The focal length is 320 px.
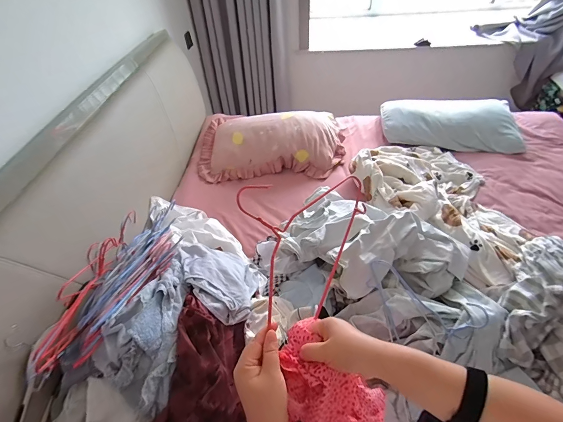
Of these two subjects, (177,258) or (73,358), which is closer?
(73,358)

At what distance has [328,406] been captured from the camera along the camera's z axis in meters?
0.435

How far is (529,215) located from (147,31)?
1.957 meters

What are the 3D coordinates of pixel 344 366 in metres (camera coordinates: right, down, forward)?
(0.081, 0.200, 0.408)

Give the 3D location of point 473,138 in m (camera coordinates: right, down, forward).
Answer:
(0.977, -0.370, 1.617)

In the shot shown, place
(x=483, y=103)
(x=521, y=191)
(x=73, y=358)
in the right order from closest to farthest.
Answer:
(x=73, y=358), (x=521, y=191), (x=483, y=103)

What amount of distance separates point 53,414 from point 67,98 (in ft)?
4.332

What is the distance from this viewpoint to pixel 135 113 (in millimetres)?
1531

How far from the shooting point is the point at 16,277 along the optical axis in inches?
36.37

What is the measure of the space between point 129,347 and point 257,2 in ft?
7.301

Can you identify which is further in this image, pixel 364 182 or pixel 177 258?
pixel 364 182

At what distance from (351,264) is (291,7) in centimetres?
200.8

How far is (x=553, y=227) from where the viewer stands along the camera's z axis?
123.5cm

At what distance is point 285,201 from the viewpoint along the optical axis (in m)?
1.398

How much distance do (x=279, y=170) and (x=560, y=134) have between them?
151.1 centimetres

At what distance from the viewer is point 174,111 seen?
1.786m

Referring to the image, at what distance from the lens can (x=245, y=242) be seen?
49.70 inches

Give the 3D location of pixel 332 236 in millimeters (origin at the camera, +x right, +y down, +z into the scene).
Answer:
(157, 80, 986)

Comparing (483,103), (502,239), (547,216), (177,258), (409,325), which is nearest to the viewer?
(409,325)

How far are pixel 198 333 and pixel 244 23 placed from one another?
217.2 centimetres

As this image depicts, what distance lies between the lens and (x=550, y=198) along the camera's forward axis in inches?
53.40

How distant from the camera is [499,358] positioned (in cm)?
80.7

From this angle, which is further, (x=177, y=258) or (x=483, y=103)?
(x=483, y=103)
